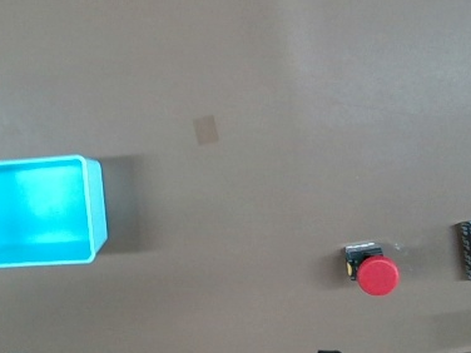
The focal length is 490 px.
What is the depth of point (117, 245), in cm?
55.3
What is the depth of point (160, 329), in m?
0.556
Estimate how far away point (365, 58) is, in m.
0.515
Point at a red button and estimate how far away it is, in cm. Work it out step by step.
Location: (380, 276)
Edge pixels: (357, 275), (398, 275)
Size in the image = 398 - 357 = 41 px
Real size ≈ 3.8 cm
Distance from the camera = focal length · real size / size in the image = 490 · 3.8 / 41 = 45.4 cm
